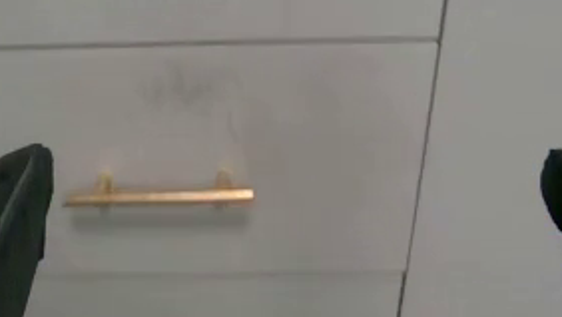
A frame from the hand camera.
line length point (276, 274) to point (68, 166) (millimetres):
225
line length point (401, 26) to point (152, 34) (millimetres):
181
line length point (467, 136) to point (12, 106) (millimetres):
368
